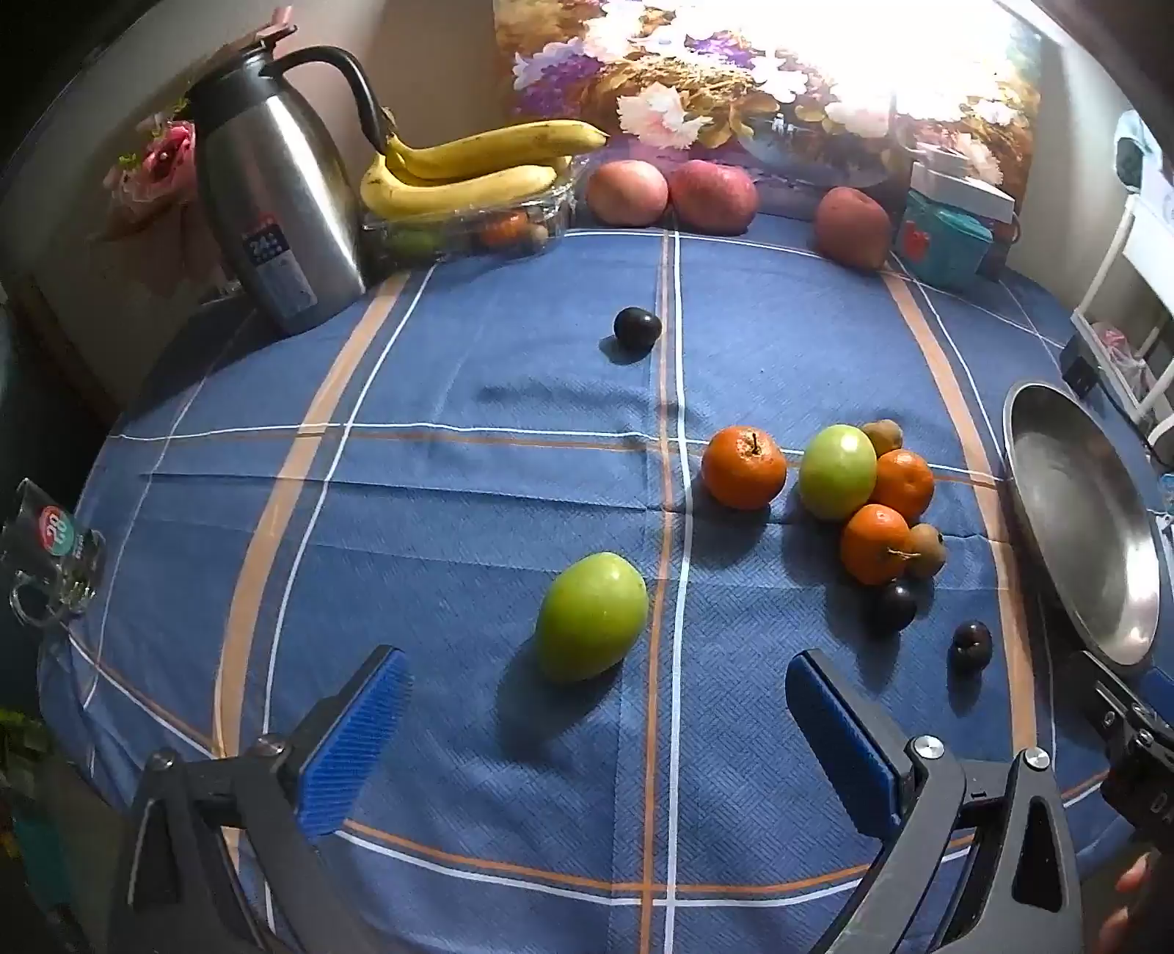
| grip width for the green apple near [593, 614] | 3.7 centimetres |
| true length of the green apple near [593, 614] | 5.3 centimetres |
| camera depth of the green apple near [593, 614] | 15.8 centimetres |
